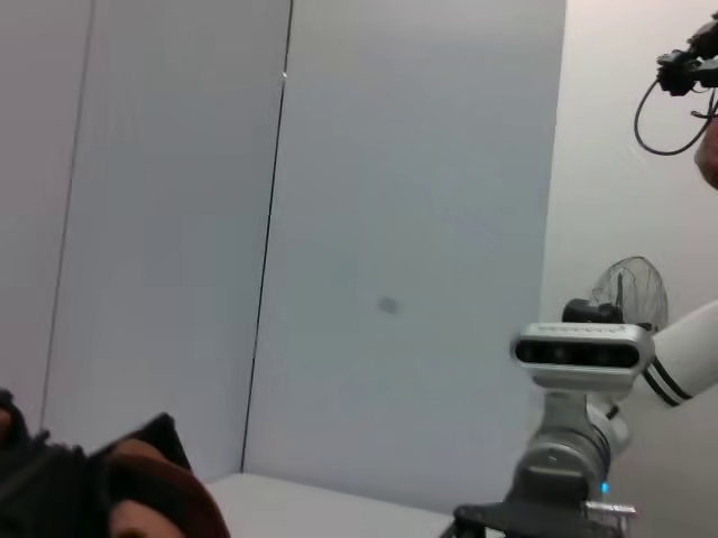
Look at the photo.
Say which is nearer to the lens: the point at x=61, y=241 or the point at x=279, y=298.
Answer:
the point at x=61, y=241
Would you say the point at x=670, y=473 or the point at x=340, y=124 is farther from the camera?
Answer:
the point at x=670, y=473
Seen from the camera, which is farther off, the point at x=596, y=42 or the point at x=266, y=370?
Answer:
the point at x=596, y=42
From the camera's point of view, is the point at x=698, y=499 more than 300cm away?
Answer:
no
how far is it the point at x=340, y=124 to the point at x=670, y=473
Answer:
approximately 163.0cm
